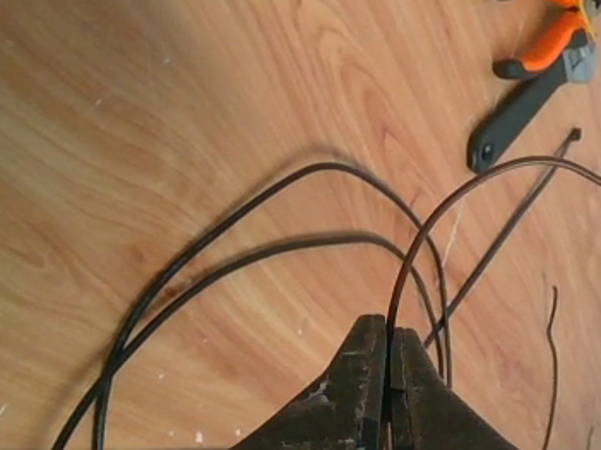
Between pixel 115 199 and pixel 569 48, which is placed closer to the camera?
pixel 115 199

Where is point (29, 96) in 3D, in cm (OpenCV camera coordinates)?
(-6.0, -2.9, 16.1)

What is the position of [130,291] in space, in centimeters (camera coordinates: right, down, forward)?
(-4.5, 1.8, 18.8)

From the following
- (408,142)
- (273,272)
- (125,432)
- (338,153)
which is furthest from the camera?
(408,142)

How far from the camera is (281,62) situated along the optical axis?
22.3 centimetres

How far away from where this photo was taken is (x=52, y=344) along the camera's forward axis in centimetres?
17.2

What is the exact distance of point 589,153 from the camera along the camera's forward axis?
0.508 m

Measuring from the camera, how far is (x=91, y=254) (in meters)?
0.178

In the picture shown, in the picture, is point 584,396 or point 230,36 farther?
point 584,396

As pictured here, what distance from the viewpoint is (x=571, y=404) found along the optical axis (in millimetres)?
567

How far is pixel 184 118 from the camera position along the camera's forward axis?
19.6 centimetres

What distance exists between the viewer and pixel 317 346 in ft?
0.845

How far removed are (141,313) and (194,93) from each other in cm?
6.4

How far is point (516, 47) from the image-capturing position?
36.9cm

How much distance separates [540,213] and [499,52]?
0.428ft

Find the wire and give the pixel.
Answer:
(550,161)

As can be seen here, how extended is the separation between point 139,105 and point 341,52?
0.091 m

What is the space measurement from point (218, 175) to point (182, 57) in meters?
0.036
